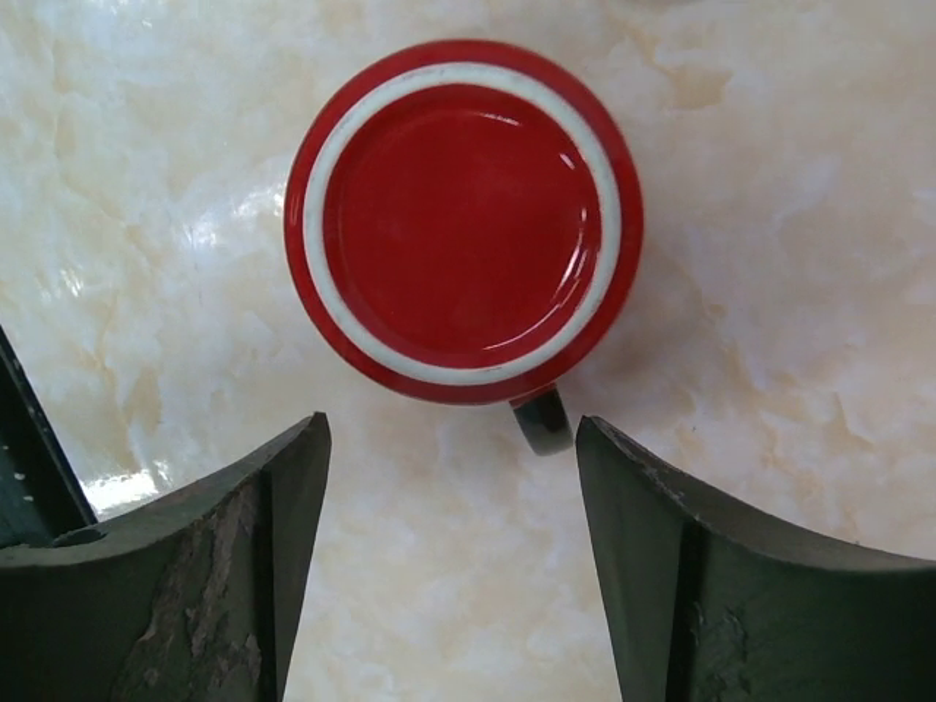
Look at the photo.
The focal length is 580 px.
<question>hand right of the small handle seen at column 553, row 442?</question>
<answer>no</answer>
<question>Against the red mug seen at column 462, row 225, is the small handle seen at column 553, row 442 nearer to or farther from the camera? Reply closer or farther.</question>
<answer>farther</answer>
<question>Assuming the red mug seen at column 462, row 225 stays put, should the small handle seen at column 553, row 442 be carried down or up in the picture to reach it?</question>
<answer>up</answer>
